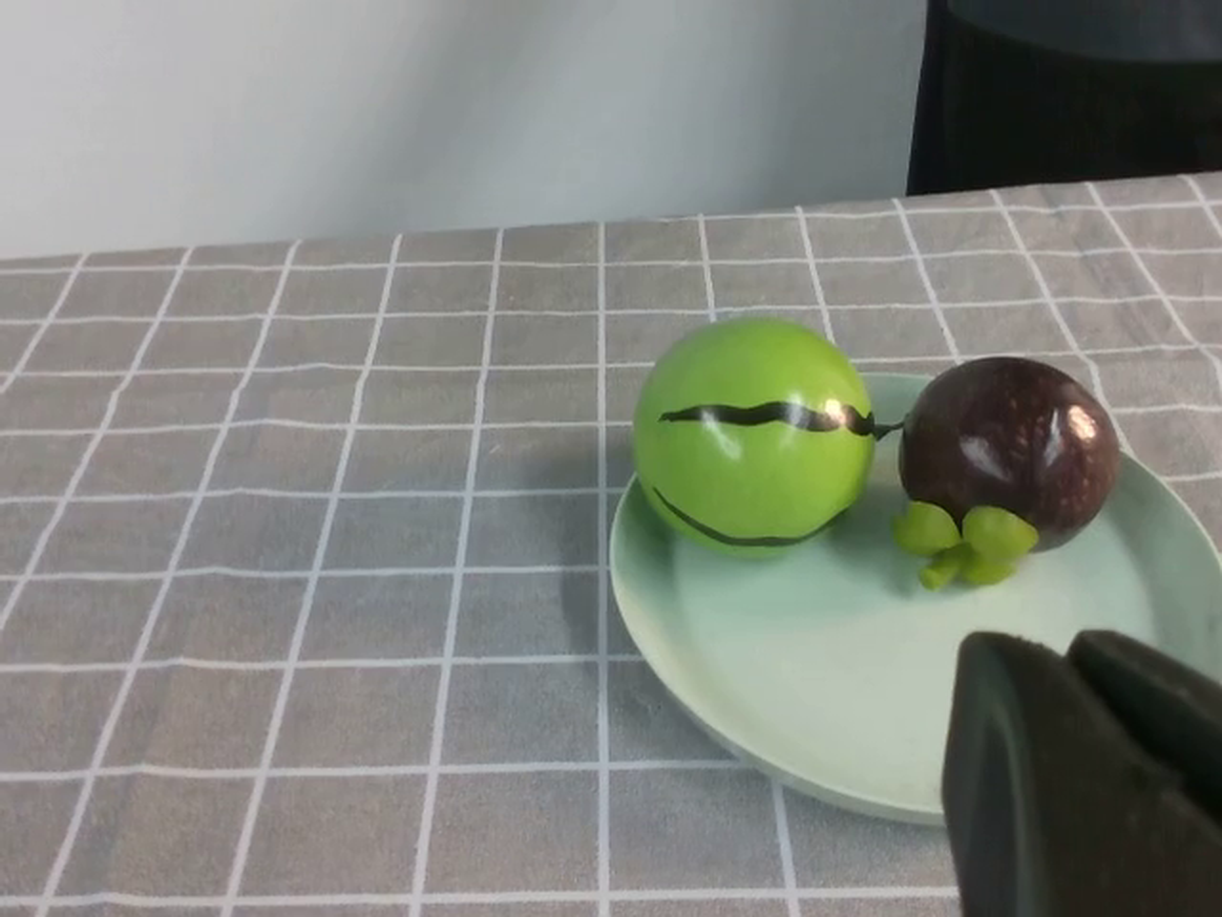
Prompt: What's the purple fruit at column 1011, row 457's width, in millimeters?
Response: 66 millimeters

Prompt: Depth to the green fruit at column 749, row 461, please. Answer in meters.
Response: 0.36 meters

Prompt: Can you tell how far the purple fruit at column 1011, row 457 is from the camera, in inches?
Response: 14 inches

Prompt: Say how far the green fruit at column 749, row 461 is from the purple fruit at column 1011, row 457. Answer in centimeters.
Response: 8 centimeters

